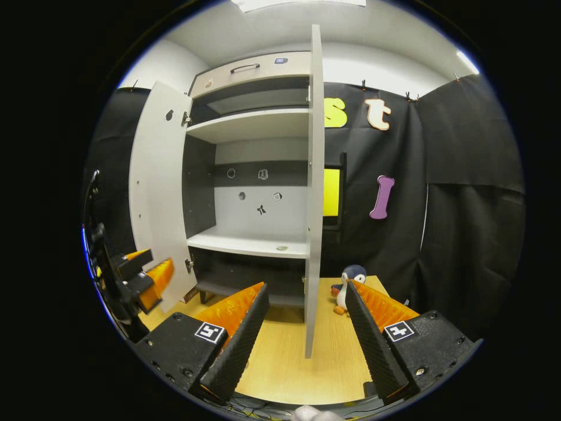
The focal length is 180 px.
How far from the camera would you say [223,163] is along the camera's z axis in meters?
0.716

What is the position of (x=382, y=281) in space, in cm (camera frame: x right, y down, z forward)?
(69.5, 55.1, 97.6)

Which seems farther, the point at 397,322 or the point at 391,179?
the point at 391,179

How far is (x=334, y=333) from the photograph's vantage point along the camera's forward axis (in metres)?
0.419

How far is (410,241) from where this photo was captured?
2.953ft

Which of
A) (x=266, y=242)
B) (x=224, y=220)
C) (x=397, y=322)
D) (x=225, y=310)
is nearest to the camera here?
(x=397, y=322)

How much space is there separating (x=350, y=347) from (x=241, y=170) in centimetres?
83.4

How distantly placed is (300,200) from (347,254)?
1.872ft

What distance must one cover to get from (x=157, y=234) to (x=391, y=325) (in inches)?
23.28

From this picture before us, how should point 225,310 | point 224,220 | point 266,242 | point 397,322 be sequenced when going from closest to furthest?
1. point 397,322
2. point 225,310
3. point 266,242
4. point 224,220

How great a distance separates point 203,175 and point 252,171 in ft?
0.708

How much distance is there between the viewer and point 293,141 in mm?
640

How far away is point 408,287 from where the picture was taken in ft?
3.029

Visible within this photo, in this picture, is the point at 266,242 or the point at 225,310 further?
the point at 266,242

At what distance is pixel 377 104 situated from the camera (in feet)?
2.654

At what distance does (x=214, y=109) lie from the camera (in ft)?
1.982

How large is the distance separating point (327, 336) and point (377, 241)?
2.453 feet

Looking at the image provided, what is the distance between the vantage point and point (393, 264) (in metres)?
0.945

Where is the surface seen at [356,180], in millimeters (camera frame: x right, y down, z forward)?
(421, -197, 927)

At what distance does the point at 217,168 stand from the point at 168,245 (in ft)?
1.389

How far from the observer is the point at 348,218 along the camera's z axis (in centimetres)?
96.1

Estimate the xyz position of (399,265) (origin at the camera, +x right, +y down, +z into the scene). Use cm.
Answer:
(79.3, 40.8, 93.4)
